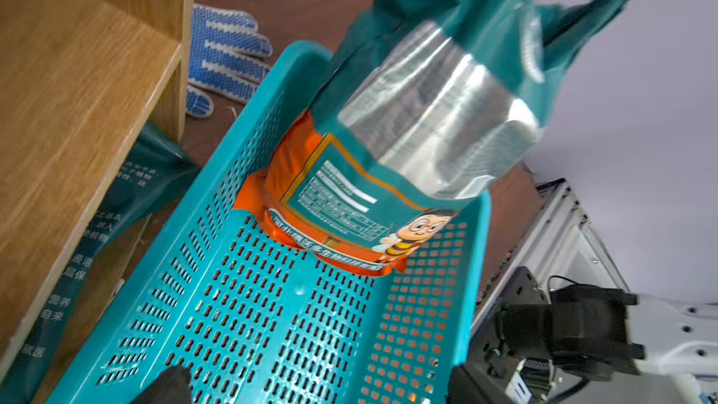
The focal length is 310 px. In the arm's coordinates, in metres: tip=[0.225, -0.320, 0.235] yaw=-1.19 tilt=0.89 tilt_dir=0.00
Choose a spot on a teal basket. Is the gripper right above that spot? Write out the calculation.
Teal basket: at (318, 354)
Spot straight below the gripper: (212, 340)
Error right in the image: about 0.108 m
Error up in the image: about -0.014 m
Image right, in the arm's axes = (cos(yaw), sin(yaw)) = (cos(-1.19), sin(-1.19)) = (0.372, -0.928)
Image up, in the arm's axes = (-sin(yaw), cos(yaw)) = (0.928, 0.372)
Move = error right * image right + error up * image up = 0.108 * (0.372, -0.928) + (-0.014) * (0.928, 0.372) = (0.027, -0.105) m
Goal = tip + move = (0.225, -0.320) + (0.027, -0.105) = (0.252, -0.425) m
Length of the move = sqrt(0.027^2 + (-0.105)^2) = 0.108 m
Lined up (within 0.02 m)? 0.108 >= 0.02, so no
